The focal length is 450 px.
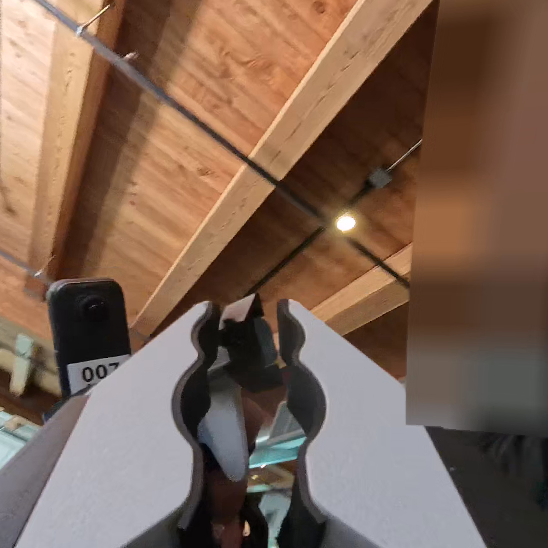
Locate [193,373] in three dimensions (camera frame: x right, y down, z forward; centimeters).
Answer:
(-1.8, 2.4, 9.8)

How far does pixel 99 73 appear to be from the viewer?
9.632 feet

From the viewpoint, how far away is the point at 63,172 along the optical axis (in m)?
3.399

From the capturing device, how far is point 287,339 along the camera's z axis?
0.415 feet

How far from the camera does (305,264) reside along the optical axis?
3718 millimetres

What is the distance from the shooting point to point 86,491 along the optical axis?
0.220ft

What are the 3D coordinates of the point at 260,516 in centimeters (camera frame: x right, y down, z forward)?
(-0.9, 15.0, 25.1)

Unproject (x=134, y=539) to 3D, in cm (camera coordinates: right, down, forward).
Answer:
(-2.1, 4.0, 5.9)

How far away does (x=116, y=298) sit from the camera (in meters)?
0.278

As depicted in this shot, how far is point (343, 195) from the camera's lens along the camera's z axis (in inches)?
124.04

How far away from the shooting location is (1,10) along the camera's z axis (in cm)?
299.9

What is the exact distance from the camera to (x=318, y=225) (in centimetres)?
342.6
